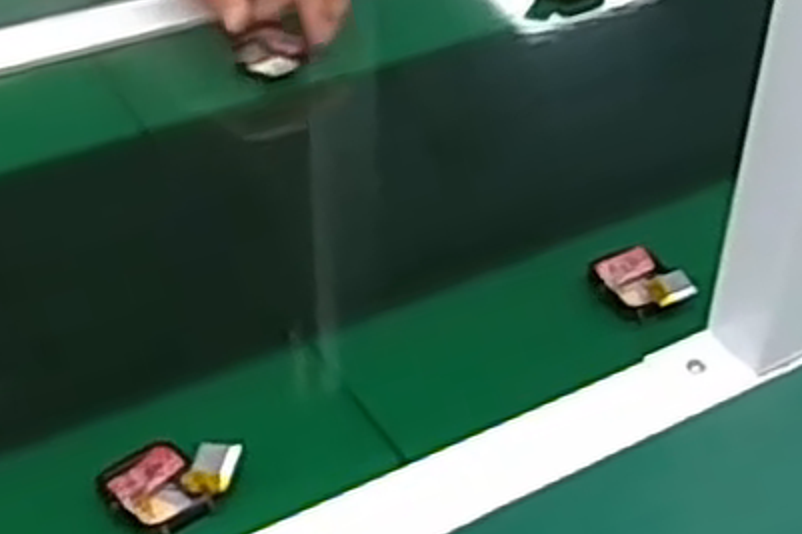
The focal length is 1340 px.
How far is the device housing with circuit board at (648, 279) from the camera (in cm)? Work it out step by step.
Edges: (591, 285), (696, 285)
Real span ≈ 5.4 cm
Apparent span = 696 - 591 = 105 px
Distance from the camera = focal length × real span / apparent span = 1340 × 5.4 / 105 = 68.9 cm
